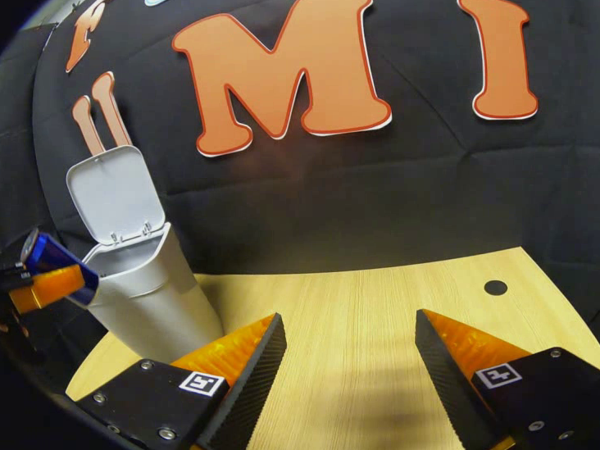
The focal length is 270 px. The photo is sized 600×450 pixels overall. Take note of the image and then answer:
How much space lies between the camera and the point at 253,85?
383 mm

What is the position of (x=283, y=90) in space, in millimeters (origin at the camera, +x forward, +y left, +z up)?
(383, 35, 249)

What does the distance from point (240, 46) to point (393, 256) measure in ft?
1.976

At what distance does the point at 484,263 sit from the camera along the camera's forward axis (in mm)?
539

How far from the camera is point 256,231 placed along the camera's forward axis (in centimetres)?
60.6

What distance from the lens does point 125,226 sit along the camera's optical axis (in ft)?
1.589

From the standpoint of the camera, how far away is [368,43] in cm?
31.3

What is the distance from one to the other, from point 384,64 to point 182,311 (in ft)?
1.909

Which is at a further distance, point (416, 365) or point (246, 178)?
point (246, 178)

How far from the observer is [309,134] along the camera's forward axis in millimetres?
433

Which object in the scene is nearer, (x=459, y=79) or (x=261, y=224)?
(x=459, y=79)

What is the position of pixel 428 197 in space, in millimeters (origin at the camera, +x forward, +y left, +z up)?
(485, -259, 60)

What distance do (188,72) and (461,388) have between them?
22.15 inches

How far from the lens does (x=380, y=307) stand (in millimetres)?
533

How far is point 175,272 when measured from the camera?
0.429 metres

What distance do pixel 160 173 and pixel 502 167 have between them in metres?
0.746

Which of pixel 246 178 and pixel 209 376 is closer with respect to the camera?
pixel 209 376
